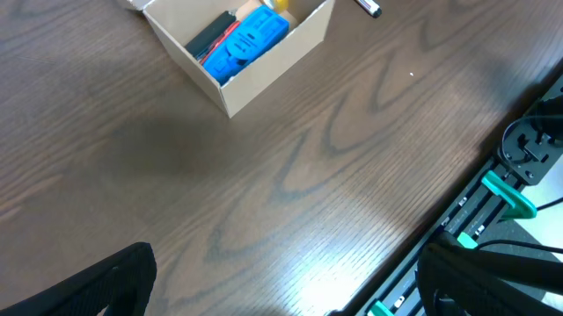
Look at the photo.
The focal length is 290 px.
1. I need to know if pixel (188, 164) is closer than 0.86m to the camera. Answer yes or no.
yes
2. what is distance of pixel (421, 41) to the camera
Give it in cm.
45.0cm
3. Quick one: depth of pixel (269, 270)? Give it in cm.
36.4cm
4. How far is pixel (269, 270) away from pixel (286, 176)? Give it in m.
0.124m
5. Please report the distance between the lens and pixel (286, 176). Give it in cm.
39.2cm
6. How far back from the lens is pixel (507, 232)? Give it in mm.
380mm
